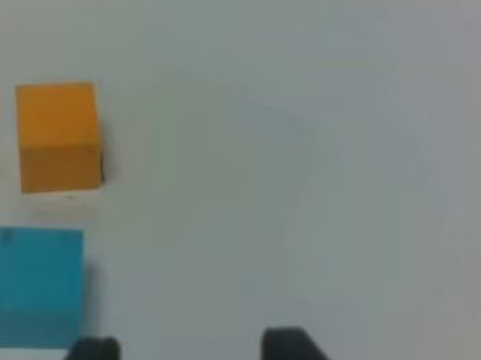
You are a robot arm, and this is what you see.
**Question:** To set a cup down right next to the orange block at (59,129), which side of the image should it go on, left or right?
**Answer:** left

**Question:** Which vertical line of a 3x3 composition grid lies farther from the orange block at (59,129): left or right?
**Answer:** right

